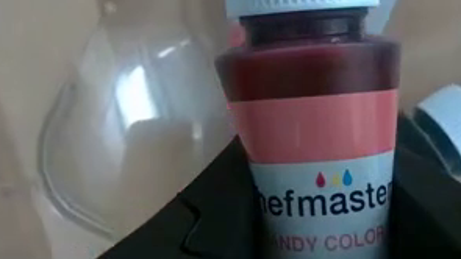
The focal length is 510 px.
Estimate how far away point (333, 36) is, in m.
0.079
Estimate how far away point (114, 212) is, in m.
0.178
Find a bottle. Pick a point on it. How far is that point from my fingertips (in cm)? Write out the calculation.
Where the fingertips would meet: at (324, 160), depth ≈ 10.9 cm
Bottle: at (310, 77), depth ≈ 7.5 cm
Ahead = object depth - fingertip depth = 7.5 - 10.9 = -3.4 cm
Right of the fingertips ≈ -0.5 cm
Down from the fingertips ≈ -1.8 cm
Straight-line distance = sqrt(ahead^2 + right^2 + down^2) = sqrt((-3.4)^2 + (-0.5)^2 + (-1.8)^2) = 3.9 cm
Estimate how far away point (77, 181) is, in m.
0.178
